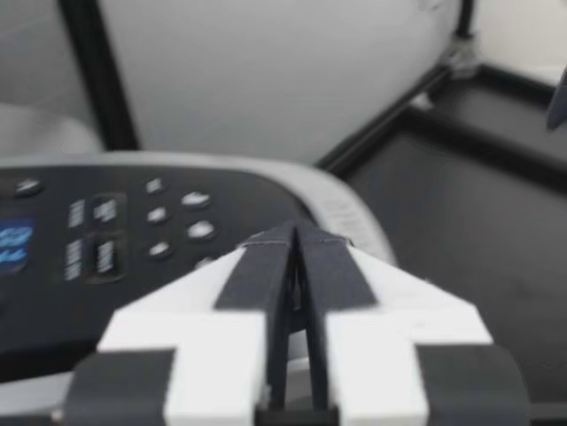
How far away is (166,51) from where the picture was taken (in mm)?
380

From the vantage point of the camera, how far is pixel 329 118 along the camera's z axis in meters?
0.562

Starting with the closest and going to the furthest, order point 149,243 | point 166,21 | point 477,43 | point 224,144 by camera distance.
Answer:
1. point 149,243
2. point 166,21
3. point 224,144
4. point 477,43

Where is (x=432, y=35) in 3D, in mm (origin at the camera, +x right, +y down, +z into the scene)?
(146, -194, 628)

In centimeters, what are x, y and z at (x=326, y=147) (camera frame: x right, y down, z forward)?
(2.6, -6.4, 58.1)

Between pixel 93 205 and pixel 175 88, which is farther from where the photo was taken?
pixel 175 88

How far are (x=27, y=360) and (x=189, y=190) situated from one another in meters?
0.076

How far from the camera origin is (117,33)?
34.8cm

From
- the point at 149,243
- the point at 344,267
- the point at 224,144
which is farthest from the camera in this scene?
the point at 224,144

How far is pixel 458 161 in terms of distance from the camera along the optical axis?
2.068 ft

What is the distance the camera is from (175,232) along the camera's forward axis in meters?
0.177

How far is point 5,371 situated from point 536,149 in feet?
1.828

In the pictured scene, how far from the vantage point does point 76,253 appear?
6.51 inches

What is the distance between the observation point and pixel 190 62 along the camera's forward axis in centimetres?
39.9

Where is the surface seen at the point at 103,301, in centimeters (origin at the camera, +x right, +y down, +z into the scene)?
(-5.4, 2.5, 15.4)

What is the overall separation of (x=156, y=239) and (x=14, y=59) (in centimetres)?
20.6

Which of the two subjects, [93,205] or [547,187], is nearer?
[93,205]

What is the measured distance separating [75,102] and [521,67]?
1.776ft

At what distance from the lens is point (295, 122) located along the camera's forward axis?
0.523 meters

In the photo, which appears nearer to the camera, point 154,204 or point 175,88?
point 154,204

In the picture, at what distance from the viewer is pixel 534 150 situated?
583mm

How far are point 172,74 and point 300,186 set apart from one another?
0.217 meters

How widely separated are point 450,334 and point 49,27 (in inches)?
12.92
